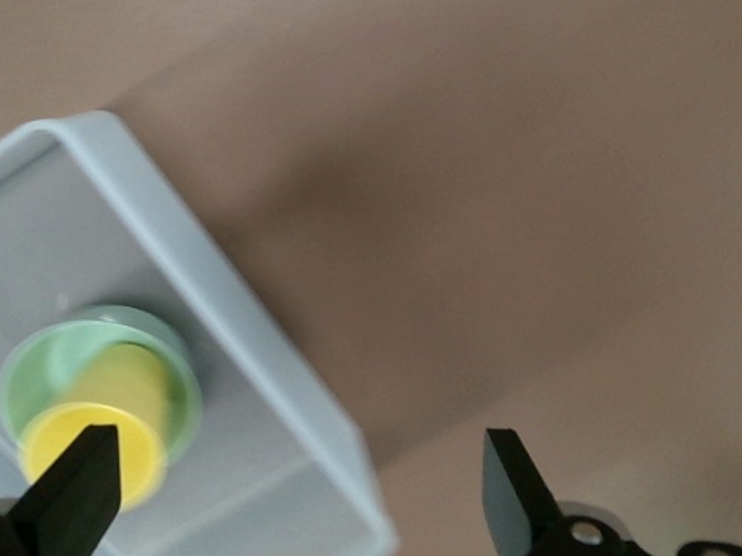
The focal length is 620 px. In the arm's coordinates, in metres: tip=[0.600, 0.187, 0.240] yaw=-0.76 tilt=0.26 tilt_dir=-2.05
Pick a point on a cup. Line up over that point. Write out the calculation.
Cup: pixel (126, 388)
Spot straight below the gripper: (298, 173)
Offset right in the picture ~ -0.106 m
Offset up in the picture ~ -0.105 m
Picture right, in the arm's axes = (cos(yaw), sin(yaw)) = (cos(-0.76), sin(-0.76)) = (0.725, -0.689)
Picture up, in the arm's axes = (-sin(yaw), cos(yaw)) = (0.689, 0.725)
Move = offset right * picture right + offset up * picture up = -0.106 * (0.725, -0.689) + (-0.105) * (0.689, 0.725) = (-0.149, -0.003) m
New position = tip + move = (0.600, 0.187) + (-0.149, -0.003) = (0.451, 0.184) m
Length of the move = sqrt((-0.149)**2 + (-0.003)**2) = 0.149 m
Lined up already (within 0.02 m)? 0.149 >= 0.02, so no
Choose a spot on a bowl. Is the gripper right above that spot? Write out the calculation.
Bowl: pixel (27, 366)
Spot straight below the gripper: (298, 173)
Offset right in the picture ~ -0.185 m
Offset up in the picture ~ -0.118 m
Picture right, in the arm's axes = (cos(yaw), sin(yaw)) = (cos(-0.76), sin(-0.76)) = (0.725, -0.689)
Picture up, in the arm's axes = (-sin(yaw), cos(yaw)) = (0.689, 0.725)
Move = offset right * picture right + offset up * picture up = -0.185 * (0.725, -0.689) + (-0.118) * (0.689, 0.725) = (-0.215, 0.042) m
New position = tip + move = (0.600, 0.187) + (-0.215, 0.042) = (0.385, 0.229) m
Length of the move = sqrt((-0.215)**2 + 0.042**2) = 0.219 m
Lined up (within 0.02 m)? 0.219 >= 0.02, so no
